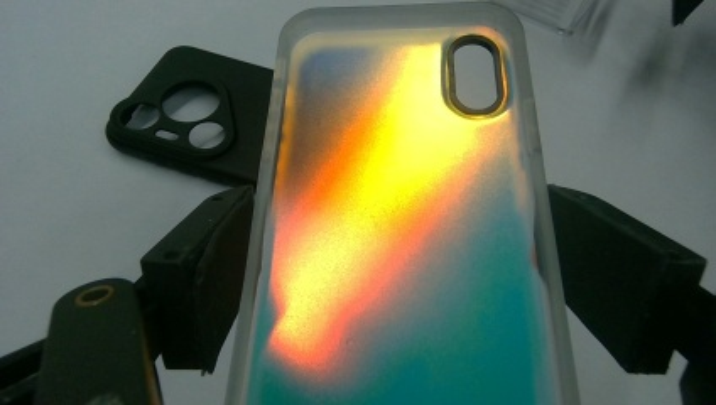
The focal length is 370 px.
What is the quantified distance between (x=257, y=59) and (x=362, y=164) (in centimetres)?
17.6

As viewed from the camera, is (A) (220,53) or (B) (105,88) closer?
(B) (105,88)

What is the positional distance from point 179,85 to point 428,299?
18.6cm

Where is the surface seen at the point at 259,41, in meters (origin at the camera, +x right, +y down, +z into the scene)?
(-0.064, -0.105, 0.237)

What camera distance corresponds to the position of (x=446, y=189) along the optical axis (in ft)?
0.268

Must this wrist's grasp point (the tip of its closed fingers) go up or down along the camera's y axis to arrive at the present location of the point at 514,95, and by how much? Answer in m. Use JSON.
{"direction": "up", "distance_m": 0.028}

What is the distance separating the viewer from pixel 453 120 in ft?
0.283

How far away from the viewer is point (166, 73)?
200 millimetres

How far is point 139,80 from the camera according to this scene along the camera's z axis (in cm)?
21.0

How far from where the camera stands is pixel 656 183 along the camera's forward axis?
215mm

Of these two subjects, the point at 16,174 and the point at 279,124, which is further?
the point at 16,174

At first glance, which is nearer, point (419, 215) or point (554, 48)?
point (419, 215)

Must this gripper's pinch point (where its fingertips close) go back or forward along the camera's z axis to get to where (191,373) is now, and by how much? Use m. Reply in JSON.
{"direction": "forward", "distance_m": 0.025}

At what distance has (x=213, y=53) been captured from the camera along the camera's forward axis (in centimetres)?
21.3

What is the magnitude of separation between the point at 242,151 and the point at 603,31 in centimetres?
29.1

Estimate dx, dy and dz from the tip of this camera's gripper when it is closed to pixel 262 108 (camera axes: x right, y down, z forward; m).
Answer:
(-0.061, -0.052, 0.084)

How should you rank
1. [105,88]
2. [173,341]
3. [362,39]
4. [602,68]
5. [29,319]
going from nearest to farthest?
[173,341] → [362,39] → [29,319] → [105,88] → [602,68]

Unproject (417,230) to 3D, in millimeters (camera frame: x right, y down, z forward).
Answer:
(13, 6, 79)

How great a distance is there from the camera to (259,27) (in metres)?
0.243

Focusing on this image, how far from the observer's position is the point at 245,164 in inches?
7.00

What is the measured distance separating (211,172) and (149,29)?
0.127 meters

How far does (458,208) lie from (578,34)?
279mm

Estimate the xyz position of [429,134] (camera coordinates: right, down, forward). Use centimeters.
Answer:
(1.7, -1.6, 8.6)

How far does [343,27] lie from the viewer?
0.095m

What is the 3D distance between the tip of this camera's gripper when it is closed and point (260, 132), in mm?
104

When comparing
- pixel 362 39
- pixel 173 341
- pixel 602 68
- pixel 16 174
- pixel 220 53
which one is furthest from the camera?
pixel 602 68

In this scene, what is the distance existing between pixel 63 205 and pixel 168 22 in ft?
0.448
